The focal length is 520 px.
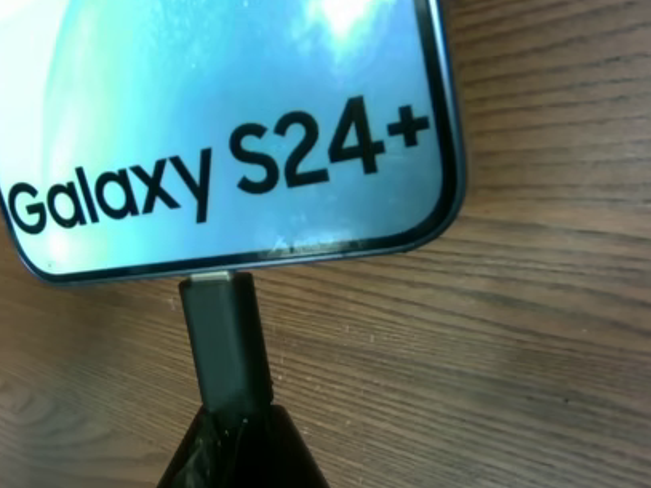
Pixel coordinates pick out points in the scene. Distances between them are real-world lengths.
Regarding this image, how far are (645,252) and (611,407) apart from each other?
0.058 m

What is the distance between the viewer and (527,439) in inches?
8.63

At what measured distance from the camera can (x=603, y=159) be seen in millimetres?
207

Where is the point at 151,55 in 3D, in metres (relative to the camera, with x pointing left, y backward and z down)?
(0.023, -0.067, -0.025)

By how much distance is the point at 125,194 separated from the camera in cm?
7.5

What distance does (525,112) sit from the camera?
219mm

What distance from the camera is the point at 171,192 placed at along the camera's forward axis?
7.3 centimetres

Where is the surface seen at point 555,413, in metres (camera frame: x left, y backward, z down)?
(-0.088, -0.214, 0.066)

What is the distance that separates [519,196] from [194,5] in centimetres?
18.2

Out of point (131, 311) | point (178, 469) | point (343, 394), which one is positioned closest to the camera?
point (178, 469)

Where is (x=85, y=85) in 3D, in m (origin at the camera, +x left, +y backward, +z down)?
(0.035, -0.071, -0.023)

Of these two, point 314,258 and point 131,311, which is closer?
point 314,258

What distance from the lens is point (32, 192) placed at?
0.079 meters

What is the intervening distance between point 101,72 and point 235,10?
0.022 metres

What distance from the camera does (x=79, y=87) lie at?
0.233ft

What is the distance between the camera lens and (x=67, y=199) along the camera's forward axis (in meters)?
0.078

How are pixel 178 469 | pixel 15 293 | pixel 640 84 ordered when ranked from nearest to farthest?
pixel 178 469 < pixel 640 84 < pixel 15 293

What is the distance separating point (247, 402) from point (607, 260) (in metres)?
0.171

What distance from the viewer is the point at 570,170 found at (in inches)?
8.34

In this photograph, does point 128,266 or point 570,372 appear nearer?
point 128,266

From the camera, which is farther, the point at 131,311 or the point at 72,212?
the point at 131,311

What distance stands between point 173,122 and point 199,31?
1.3 cm

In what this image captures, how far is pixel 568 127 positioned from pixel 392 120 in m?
0.174
